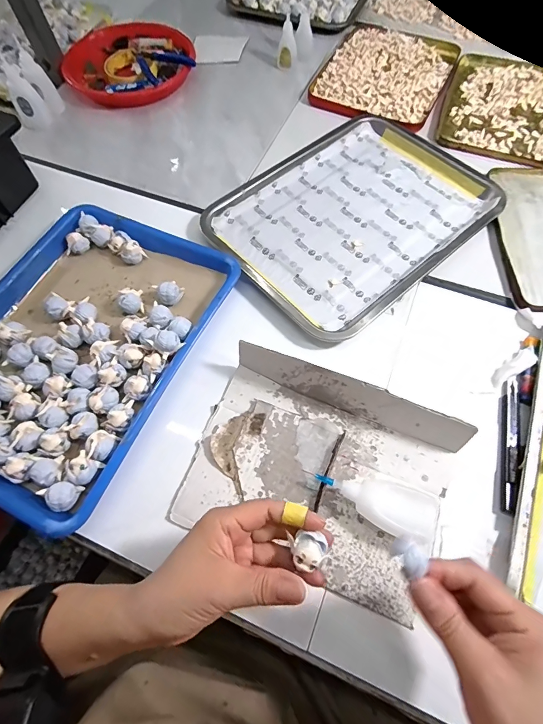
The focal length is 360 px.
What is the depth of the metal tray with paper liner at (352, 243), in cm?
47.7
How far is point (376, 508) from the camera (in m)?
0.31
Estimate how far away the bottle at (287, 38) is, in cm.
61.3
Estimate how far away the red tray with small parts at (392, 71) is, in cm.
60.9
